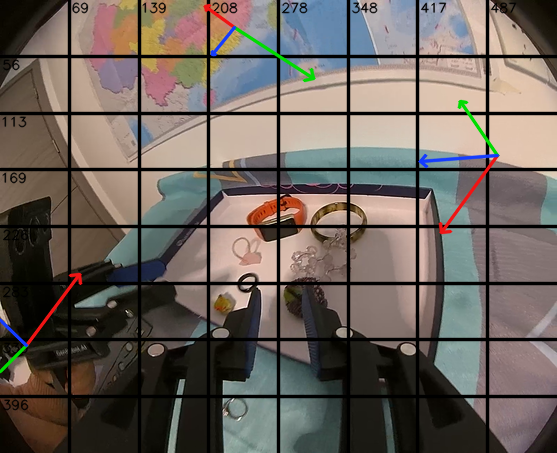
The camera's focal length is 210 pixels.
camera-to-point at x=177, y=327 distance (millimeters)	201
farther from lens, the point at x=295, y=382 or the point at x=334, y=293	point at x=334, y=293
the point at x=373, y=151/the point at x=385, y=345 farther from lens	point at x=373, y=151
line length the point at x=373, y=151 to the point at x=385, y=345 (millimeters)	234
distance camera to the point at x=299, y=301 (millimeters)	168
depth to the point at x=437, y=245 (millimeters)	141
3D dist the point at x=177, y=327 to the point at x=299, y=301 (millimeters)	140
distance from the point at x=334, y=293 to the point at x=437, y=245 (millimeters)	99
